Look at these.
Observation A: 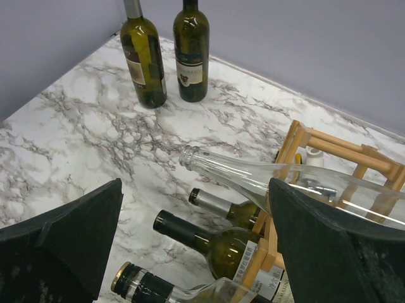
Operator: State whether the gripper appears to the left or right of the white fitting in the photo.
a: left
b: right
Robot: a
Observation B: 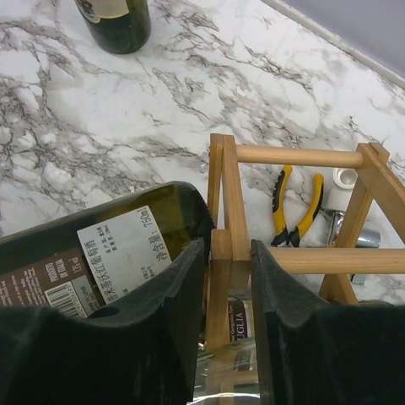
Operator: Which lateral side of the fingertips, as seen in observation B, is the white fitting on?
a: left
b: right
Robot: b
